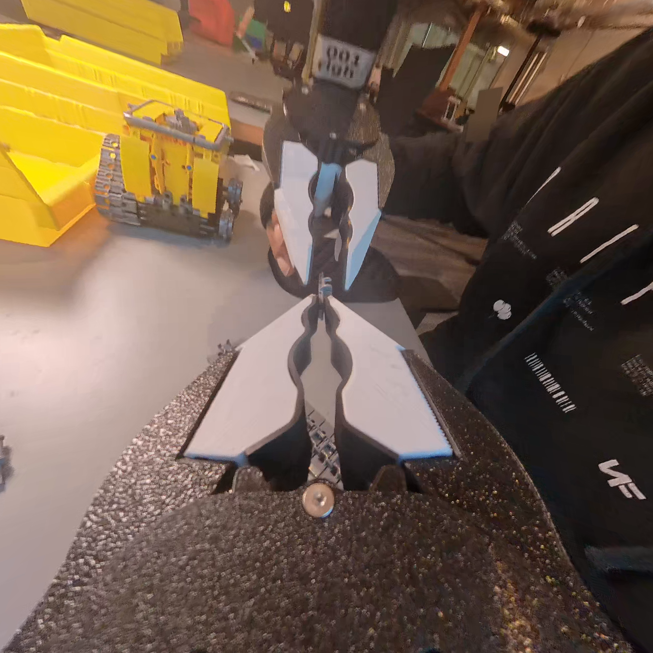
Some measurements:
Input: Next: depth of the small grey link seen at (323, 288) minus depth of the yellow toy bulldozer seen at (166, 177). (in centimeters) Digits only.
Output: -14.3
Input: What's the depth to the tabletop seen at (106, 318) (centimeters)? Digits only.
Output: 23.4
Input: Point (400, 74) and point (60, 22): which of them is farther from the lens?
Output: point (400, 74)
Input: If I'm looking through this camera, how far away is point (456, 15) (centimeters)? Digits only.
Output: 433.3
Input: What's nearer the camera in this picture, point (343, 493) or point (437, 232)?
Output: point (343, 493)
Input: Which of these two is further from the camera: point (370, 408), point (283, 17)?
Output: point (283, 17)
